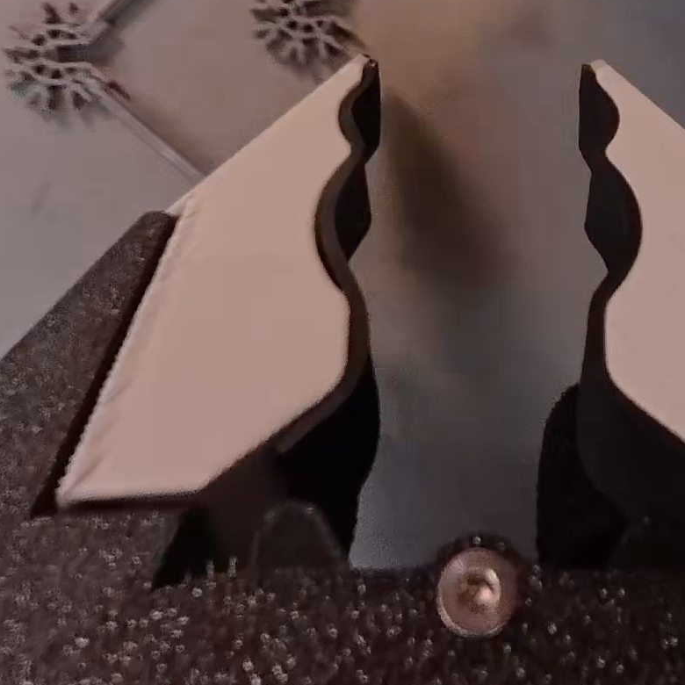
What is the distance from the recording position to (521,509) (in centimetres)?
16.9

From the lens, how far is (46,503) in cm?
7.4

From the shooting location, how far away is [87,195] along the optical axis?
15.8 cm

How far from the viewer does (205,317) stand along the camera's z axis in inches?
3.40

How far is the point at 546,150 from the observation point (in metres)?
0.15

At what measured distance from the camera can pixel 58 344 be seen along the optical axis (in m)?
0.09
